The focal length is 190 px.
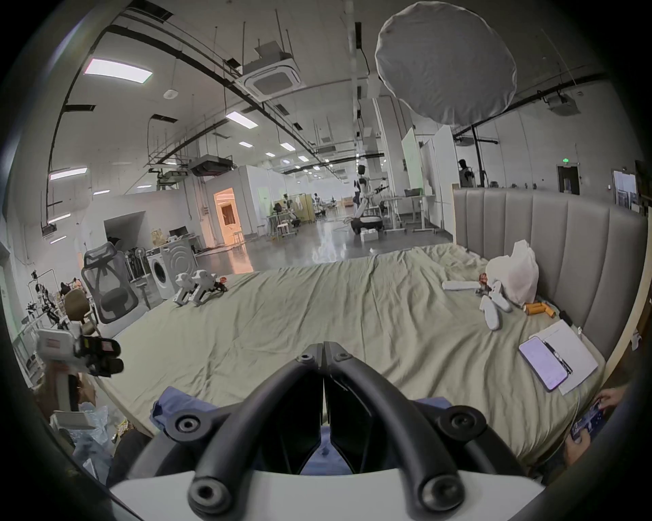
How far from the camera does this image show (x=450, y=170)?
2259 millimetres

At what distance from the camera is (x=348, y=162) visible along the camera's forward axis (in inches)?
278.04

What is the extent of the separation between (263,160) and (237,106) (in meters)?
3.421

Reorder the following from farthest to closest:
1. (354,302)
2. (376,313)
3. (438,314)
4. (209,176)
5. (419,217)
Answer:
(209,176), (419,217), (354,302), (376,313), (438,314)

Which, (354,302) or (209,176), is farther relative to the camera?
(209,176)

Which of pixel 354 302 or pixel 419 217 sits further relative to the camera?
pixel 419 217

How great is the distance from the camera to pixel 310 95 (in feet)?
17.066

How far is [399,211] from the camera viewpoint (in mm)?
5249

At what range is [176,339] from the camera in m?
0.593

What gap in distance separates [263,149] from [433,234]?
740.4cm

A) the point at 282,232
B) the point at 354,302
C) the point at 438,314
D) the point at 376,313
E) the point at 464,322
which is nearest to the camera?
the point at 464,322

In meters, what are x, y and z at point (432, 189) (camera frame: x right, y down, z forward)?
(2.109, -1.420, 3.312)

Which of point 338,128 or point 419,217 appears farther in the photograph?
point 338,128

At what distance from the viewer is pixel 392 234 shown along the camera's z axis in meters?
3.868

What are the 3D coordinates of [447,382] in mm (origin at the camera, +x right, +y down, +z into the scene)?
(251, 252, 295)

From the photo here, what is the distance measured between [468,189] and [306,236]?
4.785 metres

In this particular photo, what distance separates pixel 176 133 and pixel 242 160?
3.164 m

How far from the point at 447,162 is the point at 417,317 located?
2.895m

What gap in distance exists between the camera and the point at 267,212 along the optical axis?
24.441 ft

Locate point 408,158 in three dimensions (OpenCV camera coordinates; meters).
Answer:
(1.894, -2.347, 3.783)

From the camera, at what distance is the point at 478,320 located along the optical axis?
0.427 meters

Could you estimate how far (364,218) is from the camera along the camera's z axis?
413.0cm

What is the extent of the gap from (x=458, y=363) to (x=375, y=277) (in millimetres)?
565
